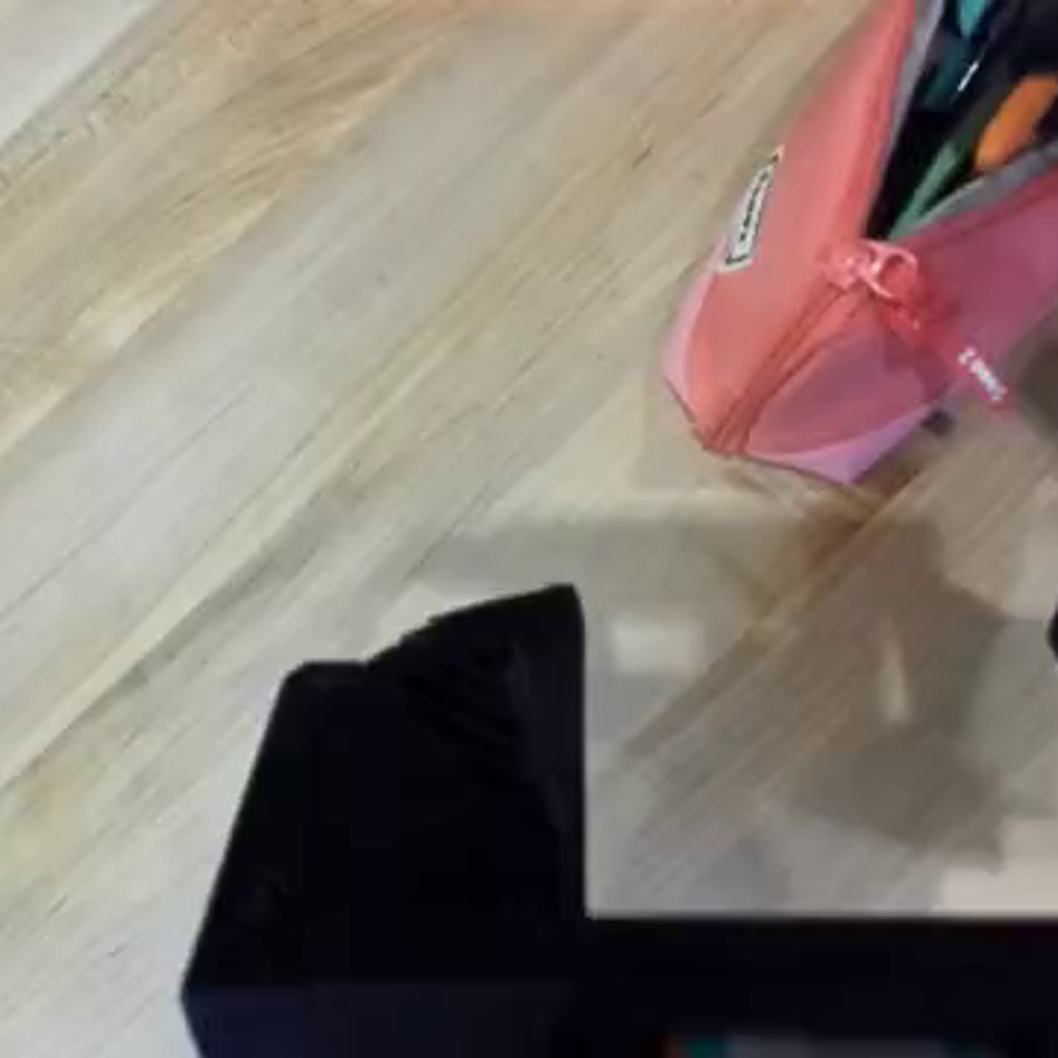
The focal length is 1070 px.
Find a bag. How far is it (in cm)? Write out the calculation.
Pixel: (841, 324)
Edges: (759, 175), (1000, 363)
Apparent size = √((1000 - 759)² + (363 - 175)²) = 306 px
Real size ≈ 8.6 cm
Depth = focal length · real size / apparent size = 1070 · 8.6 / 306 = 30.1 cm
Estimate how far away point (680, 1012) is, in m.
0.10
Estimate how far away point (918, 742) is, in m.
0.35
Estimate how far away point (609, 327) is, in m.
0.37
